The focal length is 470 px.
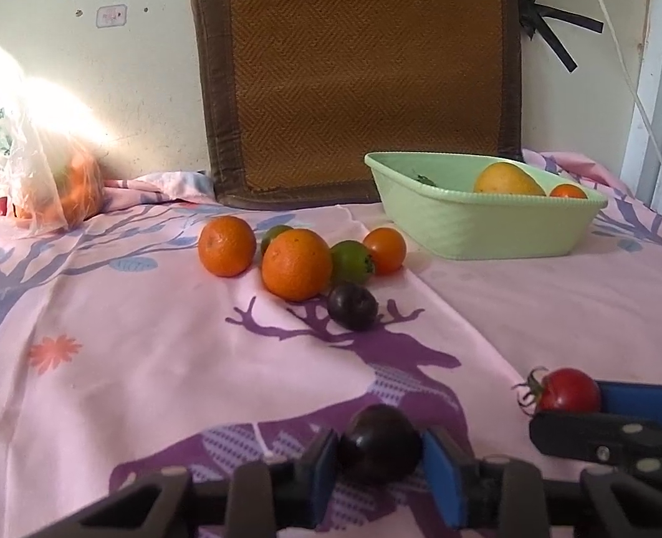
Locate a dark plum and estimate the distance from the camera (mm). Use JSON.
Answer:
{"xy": [381, 444], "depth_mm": 136}

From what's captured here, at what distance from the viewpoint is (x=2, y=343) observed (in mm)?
217

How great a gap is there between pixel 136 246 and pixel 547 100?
55.9cm

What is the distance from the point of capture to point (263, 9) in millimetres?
444

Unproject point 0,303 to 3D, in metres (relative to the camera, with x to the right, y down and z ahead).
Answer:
(-0.228, 0.014, 0.260)

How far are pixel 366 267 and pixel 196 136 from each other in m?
0.326

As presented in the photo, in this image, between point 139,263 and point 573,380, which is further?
point 139,263

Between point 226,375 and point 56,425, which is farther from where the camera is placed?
point 226,375

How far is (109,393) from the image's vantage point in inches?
7.33

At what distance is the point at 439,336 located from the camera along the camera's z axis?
0.231 meters

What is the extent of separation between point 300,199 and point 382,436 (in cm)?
34.7

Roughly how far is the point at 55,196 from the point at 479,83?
1.591 feet

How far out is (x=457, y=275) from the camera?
29.9cm

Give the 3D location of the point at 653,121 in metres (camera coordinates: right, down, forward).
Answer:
(0.501, -0.259, 0.587)

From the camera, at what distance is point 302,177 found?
51.7 cm

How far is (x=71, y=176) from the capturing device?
441 millimetres

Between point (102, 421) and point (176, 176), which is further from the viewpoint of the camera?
point (176, 176)

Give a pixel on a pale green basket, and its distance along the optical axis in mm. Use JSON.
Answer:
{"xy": [485, 219], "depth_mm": 303}

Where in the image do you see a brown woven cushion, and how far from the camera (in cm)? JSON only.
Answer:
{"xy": [358, 71], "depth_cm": 49.3}

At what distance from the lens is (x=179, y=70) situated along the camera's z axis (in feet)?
1.514
